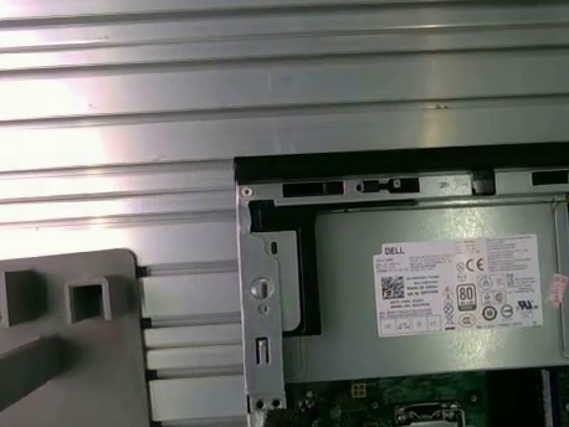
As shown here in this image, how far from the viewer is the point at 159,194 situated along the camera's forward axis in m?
0.378

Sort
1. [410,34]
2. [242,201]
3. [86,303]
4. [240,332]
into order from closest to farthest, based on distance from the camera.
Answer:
[242,201] → [86,303] → [240,332] → [410,34]

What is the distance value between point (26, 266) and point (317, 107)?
0.255 meters

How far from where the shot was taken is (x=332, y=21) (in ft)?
1.305

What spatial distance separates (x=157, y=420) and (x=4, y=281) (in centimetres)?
15.2

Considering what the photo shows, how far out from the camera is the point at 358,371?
22.2 cm

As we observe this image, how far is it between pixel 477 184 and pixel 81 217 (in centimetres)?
28.4

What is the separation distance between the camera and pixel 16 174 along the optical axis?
1.218 feet

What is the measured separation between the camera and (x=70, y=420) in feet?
1.157

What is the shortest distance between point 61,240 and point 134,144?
3.66 inches

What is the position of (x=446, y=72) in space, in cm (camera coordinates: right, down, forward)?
(12.8, -11.2, 40.2)

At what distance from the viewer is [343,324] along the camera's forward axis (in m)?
0.223

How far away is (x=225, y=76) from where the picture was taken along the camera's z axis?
1.273 ft

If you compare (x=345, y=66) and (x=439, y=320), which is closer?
(x=439, y=320)

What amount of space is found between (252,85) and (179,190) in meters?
0.100

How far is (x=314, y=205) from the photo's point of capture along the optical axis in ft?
0.714

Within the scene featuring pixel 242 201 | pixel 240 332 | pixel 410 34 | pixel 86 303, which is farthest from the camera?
pixel 410 34

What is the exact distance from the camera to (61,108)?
37.7cm

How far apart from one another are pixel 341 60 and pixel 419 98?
6.9 cm

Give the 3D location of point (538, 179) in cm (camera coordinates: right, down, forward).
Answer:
(11.3, -1.5, 22.6)

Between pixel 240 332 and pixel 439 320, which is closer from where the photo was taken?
pixel 439 320

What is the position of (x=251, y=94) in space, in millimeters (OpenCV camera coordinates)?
(-26, -92, 388)

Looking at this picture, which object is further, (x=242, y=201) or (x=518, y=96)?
(x=518, y=96)
